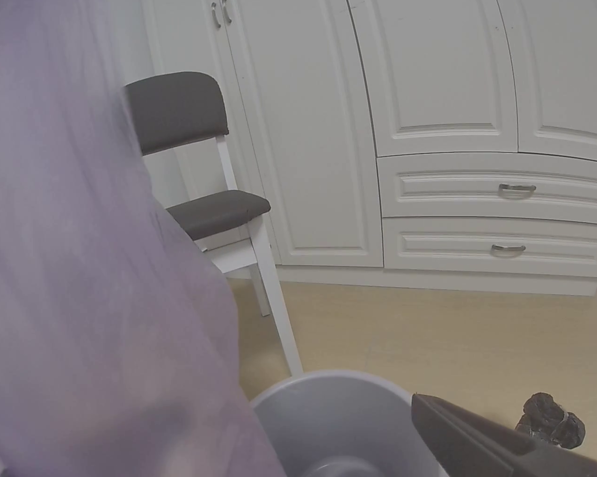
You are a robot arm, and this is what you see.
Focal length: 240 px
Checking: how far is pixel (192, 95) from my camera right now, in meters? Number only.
0.57
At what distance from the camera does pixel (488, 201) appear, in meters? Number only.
0.58
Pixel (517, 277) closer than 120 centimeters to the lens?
Yes
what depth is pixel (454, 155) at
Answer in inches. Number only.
23
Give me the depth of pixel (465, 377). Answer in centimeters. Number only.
42
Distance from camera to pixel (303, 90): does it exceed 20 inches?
Yes
